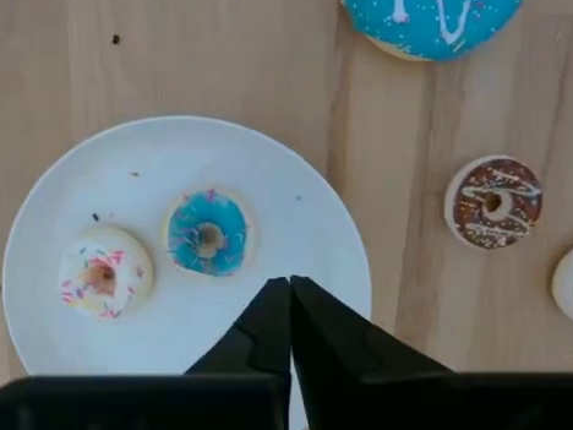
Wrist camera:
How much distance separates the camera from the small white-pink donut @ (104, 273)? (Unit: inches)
8.1
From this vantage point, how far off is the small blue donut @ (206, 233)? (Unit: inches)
8.1
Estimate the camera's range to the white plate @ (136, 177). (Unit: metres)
0.209
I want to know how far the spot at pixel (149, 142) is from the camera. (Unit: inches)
7.9
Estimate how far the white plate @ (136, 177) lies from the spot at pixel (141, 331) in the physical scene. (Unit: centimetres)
9.1
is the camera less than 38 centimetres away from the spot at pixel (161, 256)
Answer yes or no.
Yes
